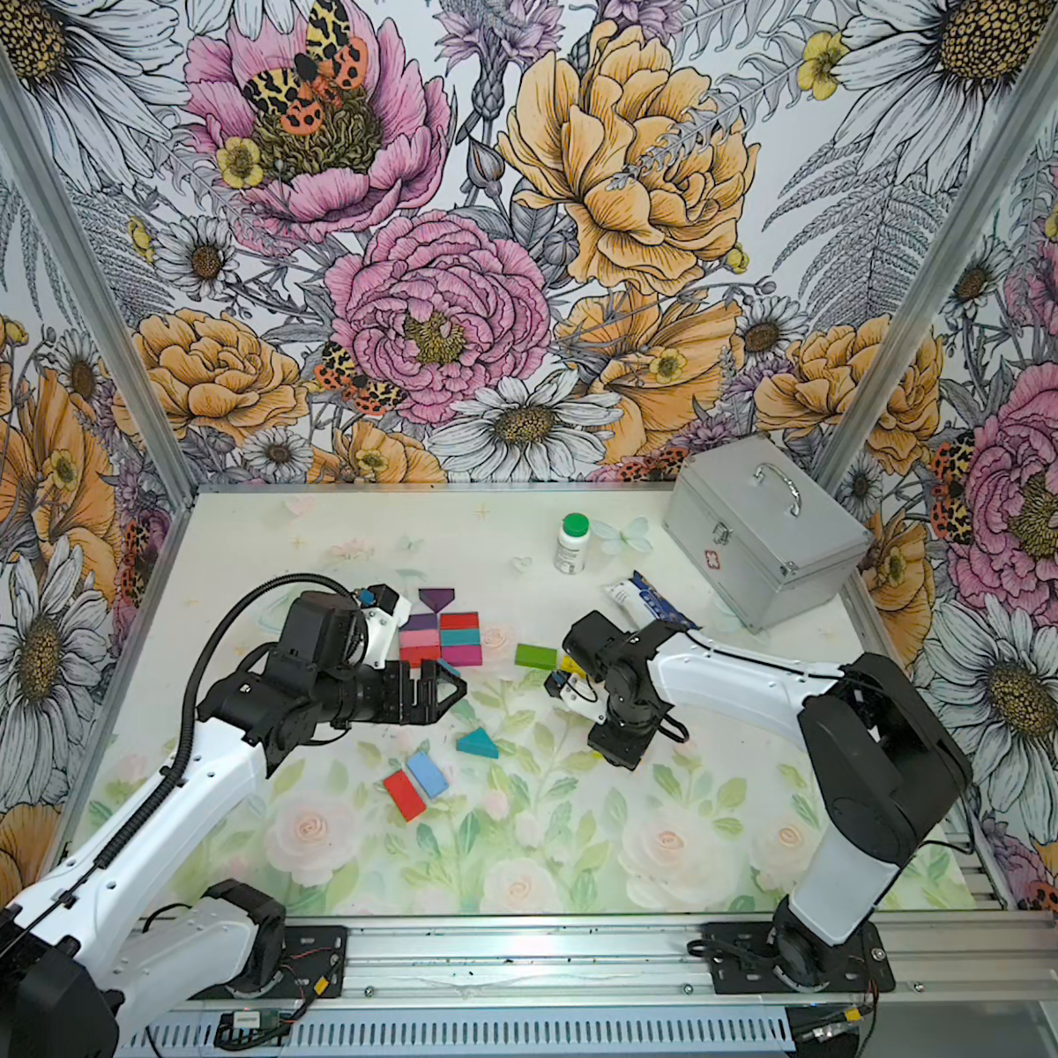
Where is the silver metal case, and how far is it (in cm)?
(734, 512), 99.2 cm
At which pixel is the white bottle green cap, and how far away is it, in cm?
(569, 554), 107.7 cm
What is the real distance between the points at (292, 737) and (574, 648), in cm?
35.6
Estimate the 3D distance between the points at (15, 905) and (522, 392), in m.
0.929
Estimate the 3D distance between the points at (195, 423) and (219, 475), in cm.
12.5
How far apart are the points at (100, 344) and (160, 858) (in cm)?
83.1
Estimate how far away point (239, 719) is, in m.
0.563
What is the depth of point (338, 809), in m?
0.874
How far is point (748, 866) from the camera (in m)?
0.826
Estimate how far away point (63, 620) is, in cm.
91.9
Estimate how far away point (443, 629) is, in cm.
103.1
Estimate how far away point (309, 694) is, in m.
0.607
